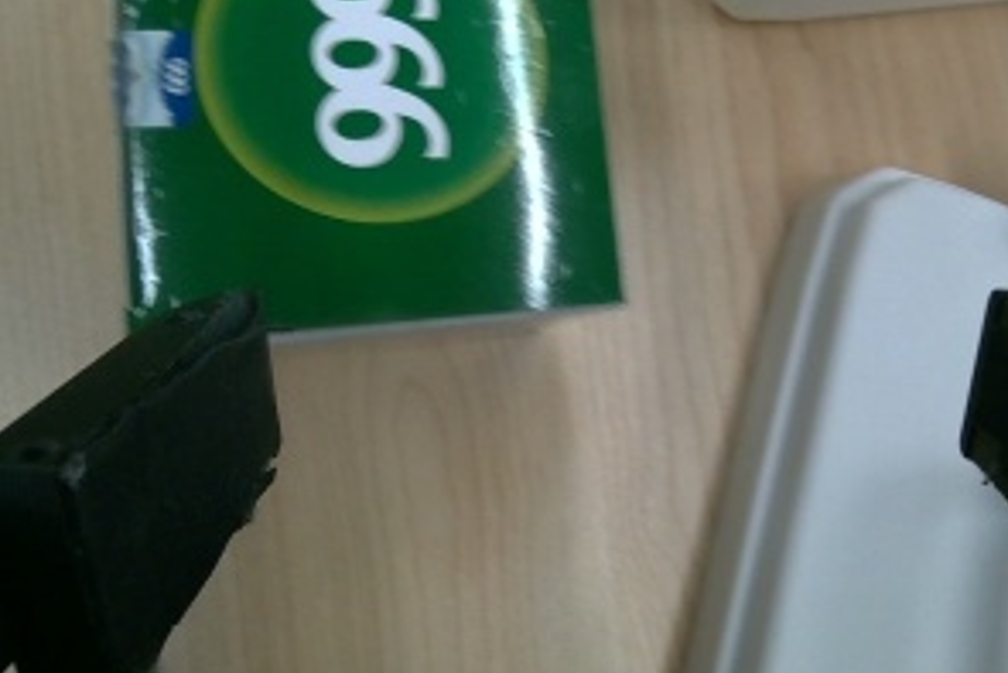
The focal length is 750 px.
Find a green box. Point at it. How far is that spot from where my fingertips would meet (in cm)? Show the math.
Where the fingertips would meet: pixel (617, 319), depth ≈ 11.2 cm
Green box: pixel (360, 93), depth ≈ 11.6 cm
Forward = object depth − fingertip depth = 11.6 − 11.2 = 0.4 cm
Right of the fingertips ≈ -4.0 cm
Down from the fingertips ≈ -3.5 cm
Distance = √(forward² + right² + down²) = √(0.4² + (-4.0)² + (-3.5)²) = 5.3 cm
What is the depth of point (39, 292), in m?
0.17
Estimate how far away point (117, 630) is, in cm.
6.2
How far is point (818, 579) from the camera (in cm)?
17.3
